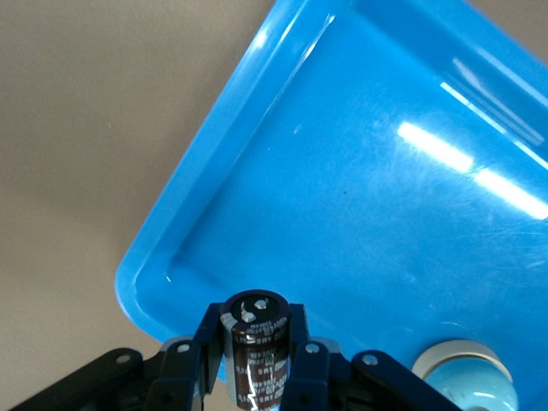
estimated depth of the spot at <226, 118>:
17.7 centimeters
the spot at <55, 165> depth from viewpoint:
23.0 centimeters
the spot at <90, 260> z-depth:
24.9 centimeters
the spot at <433, 309> depth value:
23.0 centimeters
the spot at <218, 209> distance from lens:
22.3 centimeters
